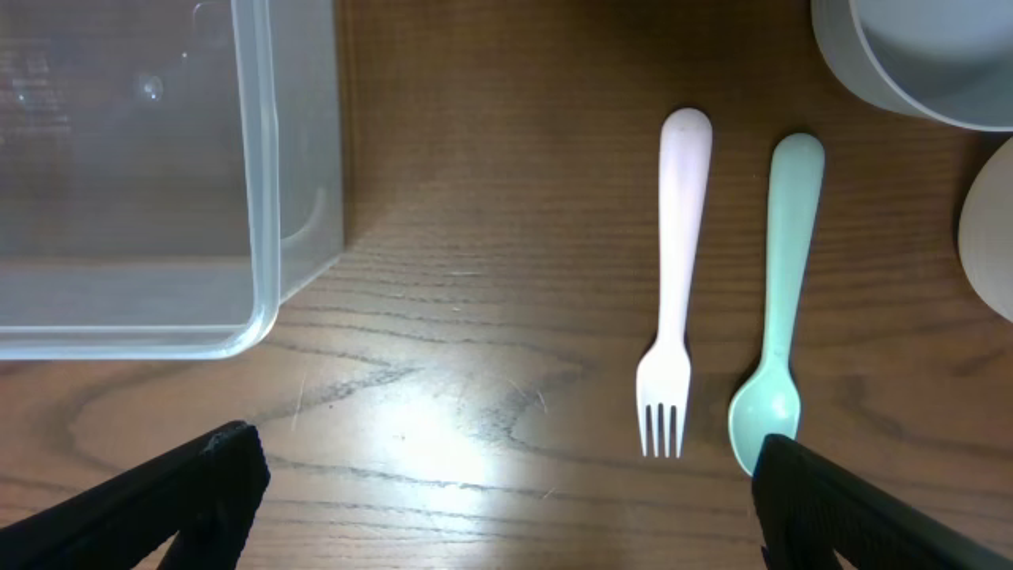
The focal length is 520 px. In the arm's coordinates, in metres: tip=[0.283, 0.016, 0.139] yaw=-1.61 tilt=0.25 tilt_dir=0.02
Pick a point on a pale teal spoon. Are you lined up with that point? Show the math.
Pale teal spoon: pixel (765, 410)
Going straight down, the gripper lands at: (508, 300)
Error right in the picture: about 0.123 m
Error up in the picture: about -0.052 m
Picture right, in the arm's axes = (cos(yaw), sin(yaw)) = (cos(-1.61), sin(-1.61)) = (-0.039, -0.999)
Picture up, in the arm's axes = (-sin(yaw), cos(yaw)) = (0.999, -0.039)
Move = error right * picture right + error up * picture up = 0.123 * (-0.039, -0.999) + (-0.052) * (0.999, -0.039) = (-0.057, -0.121) m
New position = tip + move = (0.283, 0.016) + (-0.057, -0.121) = (0.226, -0.105) m
Length of the move = sqrt((-0.057)^2 + (-0.121)^2) = 0.134 m
Lined up (within 0.02 m)? 0.134 >= 0.02, so no
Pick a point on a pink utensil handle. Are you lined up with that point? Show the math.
Pink utensil handle: pixel (687, 135)
Going straight down, the gripper lands at: (508, 300)
Error right in the picture: about 0.077 m
Error up in the picture: about 0.075 m
Picture right, in the arm's axes = (cos(yaw), sin(yaw)) = (cos(-1.61), sin(-1.61)) = (-0.039, -0.999)
Picture up, in the arm's axes = (-sin(yaw), cos(yaw)) = (0.999, -0.039)
Move = error right * picture right + error up * picture up = 0.077 * (-0.039, -0.999) + 0.075 * (0.999, -0.039) = (0.072, -0.080) m
New position = tip + move = (0.283, 0.016) + (0.072, -0.080) = (0.355, -0.064) m
Length of the move = sqrt(0.072^2 + (-0.080)^2) = 0.108 m
Lined up (within 0.02 m)? 0.108 >= 0.02, so no
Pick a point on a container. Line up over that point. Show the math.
Container: pixel (170, 129)
Going straight down, the gripper lands at: (508, 300)
Error right in the picture: about -0.156 m
Error up in the picture: about 0.079 m
Picture right, in the arm's axes = (cos(yaw), sin(yaw)) = (cos(-1.61), sin(-1.61)) = (-0.039, -0.999)
Picture up, in the arm's axes = (-sin(yaw), cos(yaw)) = (0.999, -0.039)
Move = error right * picture right + error up * picture up = -0.156 * (-0.039, -0.999) + 0.079 * (0.999, -0.039) = (0.085, 0.153) m
New position = tip + move = (0.283, 0.016) + (0.085, 0.153) = (0.368, 0.169) m
Length of the move = sqrt(0.085^2 + 0.153^2) = 0.175 m
Lined up already (within 0.02 m)? 0.175 >= 0.02, so no
